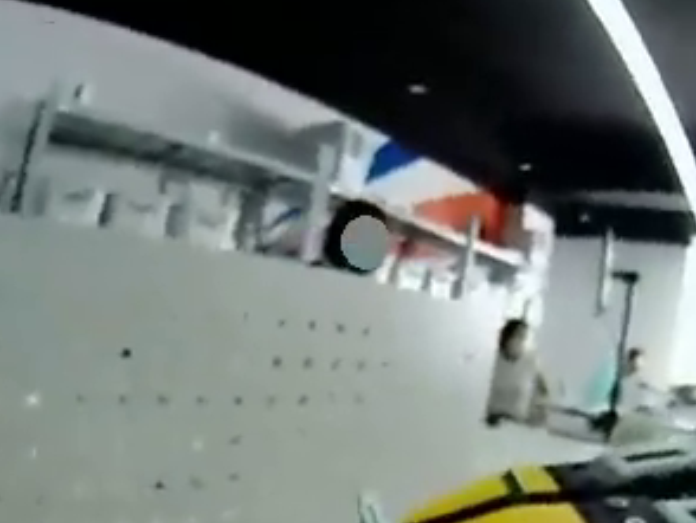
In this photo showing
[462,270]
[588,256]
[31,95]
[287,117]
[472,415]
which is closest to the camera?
[472,415]

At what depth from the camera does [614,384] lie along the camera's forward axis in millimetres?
1946

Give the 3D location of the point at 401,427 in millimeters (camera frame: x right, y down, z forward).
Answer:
(44, 138, 403)

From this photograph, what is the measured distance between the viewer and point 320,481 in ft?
1.12

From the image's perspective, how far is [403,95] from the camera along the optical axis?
3.33 metres

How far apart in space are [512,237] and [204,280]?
16.336 feet

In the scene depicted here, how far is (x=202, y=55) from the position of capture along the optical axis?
2.83 meters

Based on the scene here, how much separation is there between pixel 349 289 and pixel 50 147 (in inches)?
100.10

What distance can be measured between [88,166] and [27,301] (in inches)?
102.35

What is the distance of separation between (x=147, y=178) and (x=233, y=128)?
0.64 m

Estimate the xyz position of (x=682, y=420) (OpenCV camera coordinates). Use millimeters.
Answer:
(2284, 984, 2756)

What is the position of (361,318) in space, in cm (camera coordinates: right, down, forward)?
(0.9, 4.2, 36.8)

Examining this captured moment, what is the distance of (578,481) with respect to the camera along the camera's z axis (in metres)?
0.12

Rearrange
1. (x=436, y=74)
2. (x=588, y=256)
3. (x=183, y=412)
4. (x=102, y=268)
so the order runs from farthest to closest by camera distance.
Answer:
(x=588, y=256)
(x=436, y=74)
(x=183, y=412)
(x=102, y=268)

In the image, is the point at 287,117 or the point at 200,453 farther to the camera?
the point at 287,117

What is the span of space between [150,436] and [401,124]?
3.71 metres

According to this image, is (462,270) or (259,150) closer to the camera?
(259,150)

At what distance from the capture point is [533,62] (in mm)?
2761

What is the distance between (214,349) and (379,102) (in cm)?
339.4

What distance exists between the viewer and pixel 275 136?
10.670ft

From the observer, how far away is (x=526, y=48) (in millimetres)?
2628

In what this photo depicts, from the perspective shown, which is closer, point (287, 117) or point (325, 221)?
point (325, 221)

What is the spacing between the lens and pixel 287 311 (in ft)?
1.06
